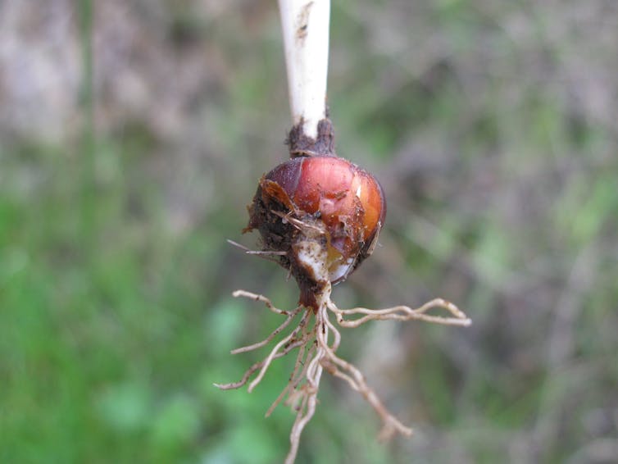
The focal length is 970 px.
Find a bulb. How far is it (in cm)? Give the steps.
Position in the image: (320, 208)
Endpoints: (256, 195), (381, 225)
Apparent span = sqrt((381 - 256)**2 + (225 - 195)**2) = 129 px
Real span ~ 2.0 cm
Distance = focal length * real span / apparent span = 970 * 2.0 / 129 = 15.0 cm
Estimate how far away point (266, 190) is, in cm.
15.0
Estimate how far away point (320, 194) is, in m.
0.149
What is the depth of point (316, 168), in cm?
14.9
